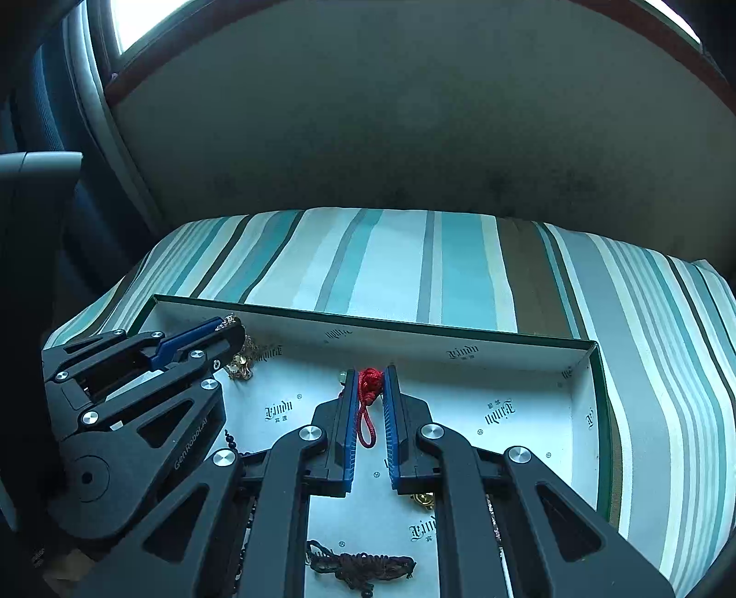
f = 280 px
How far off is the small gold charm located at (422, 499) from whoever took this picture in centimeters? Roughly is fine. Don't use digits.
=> Eleven centimetres
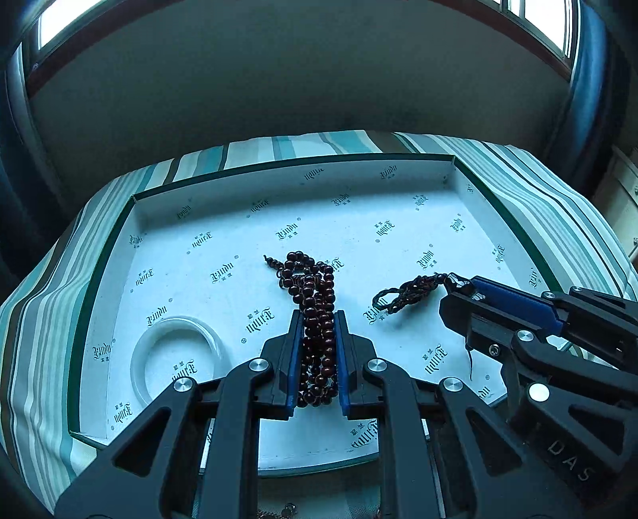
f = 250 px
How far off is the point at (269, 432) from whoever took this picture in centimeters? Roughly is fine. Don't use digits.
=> Ten centimetres
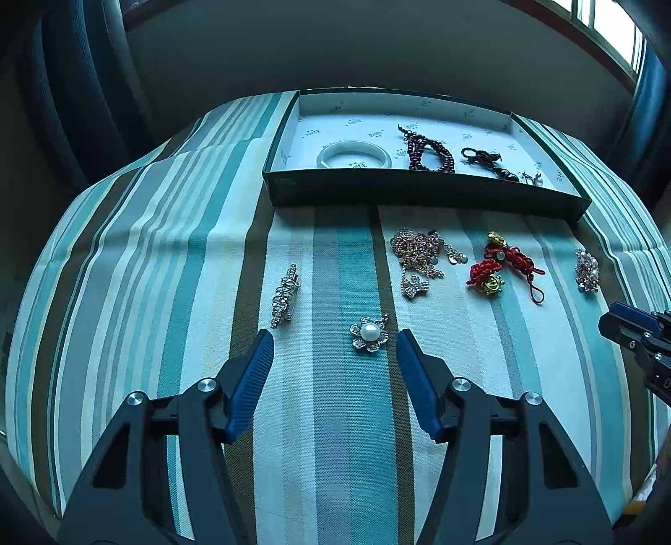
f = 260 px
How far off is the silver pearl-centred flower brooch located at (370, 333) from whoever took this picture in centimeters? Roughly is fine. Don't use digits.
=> Fourteen centimetres
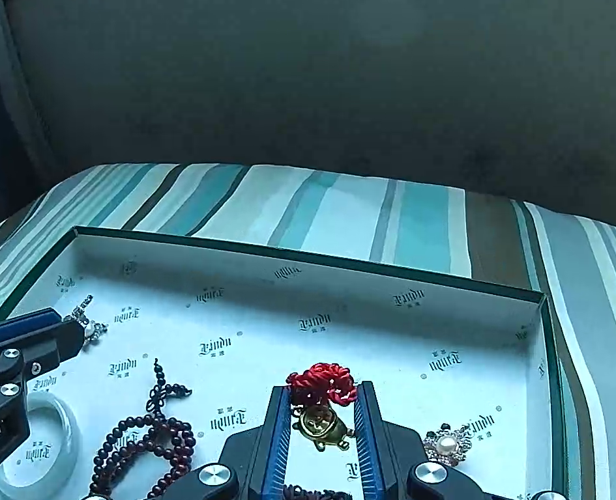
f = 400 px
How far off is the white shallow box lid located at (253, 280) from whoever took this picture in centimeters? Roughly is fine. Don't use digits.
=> Twenty-five centimetres
